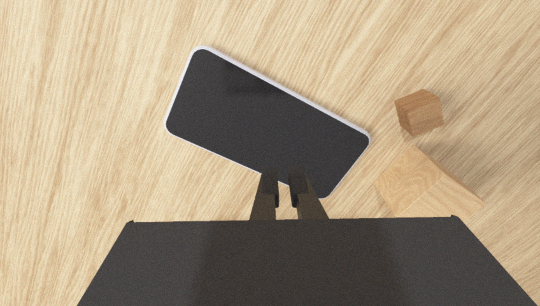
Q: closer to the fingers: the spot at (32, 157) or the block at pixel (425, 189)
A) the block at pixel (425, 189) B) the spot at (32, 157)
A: A
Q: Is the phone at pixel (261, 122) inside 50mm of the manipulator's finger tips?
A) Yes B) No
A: B
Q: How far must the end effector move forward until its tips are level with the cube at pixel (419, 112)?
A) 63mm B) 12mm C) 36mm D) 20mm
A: A
